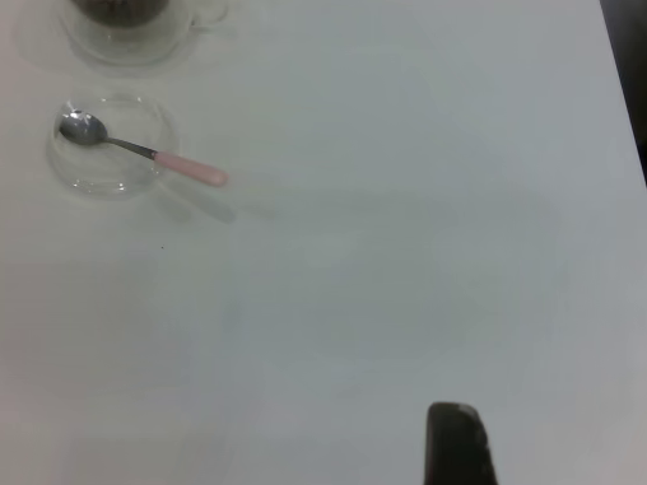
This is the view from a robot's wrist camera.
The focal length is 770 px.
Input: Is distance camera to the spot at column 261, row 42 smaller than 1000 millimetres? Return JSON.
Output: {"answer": true}
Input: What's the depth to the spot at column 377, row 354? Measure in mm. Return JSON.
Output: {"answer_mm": 481}
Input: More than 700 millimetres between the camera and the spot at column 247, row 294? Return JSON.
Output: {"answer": false}
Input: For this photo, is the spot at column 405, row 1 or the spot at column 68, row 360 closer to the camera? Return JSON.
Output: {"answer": "spot at column 68, row 360"}
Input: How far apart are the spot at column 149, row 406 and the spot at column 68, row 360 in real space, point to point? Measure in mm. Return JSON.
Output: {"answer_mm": 58}
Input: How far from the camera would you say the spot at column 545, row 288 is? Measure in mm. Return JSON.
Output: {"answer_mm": 509}
